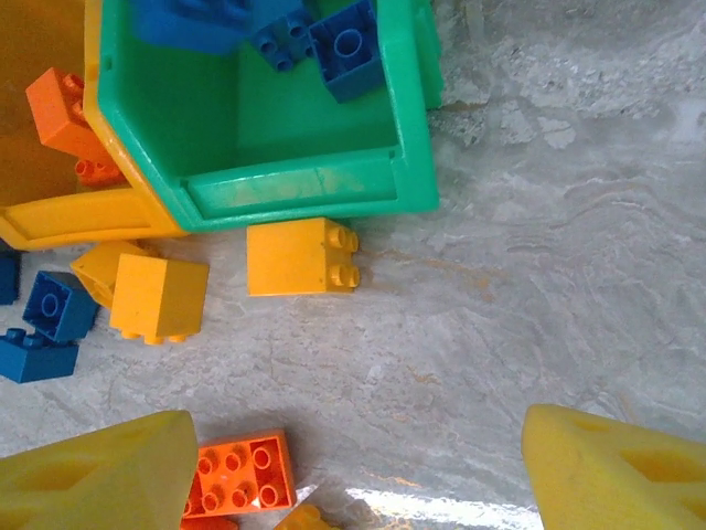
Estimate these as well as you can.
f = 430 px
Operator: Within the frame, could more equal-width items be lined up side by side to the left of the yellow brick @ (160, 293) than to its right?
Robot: no
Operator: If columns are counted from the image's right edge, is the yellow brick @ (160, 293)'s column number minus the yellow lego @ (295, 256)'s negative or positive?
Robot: positive
